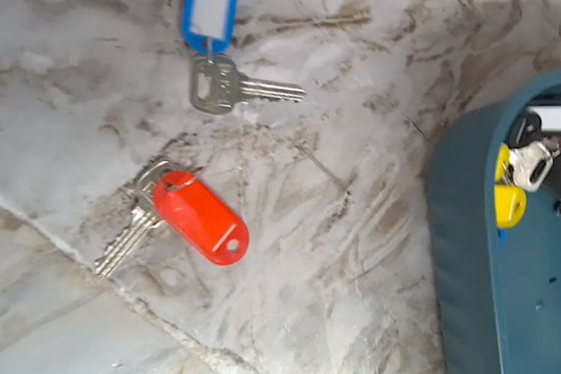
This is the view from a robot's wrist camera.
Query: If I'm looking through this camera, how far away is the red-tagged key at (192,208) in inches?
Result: 8.2 inches
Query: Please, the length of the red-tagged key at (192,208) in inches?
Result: 1.9 inches
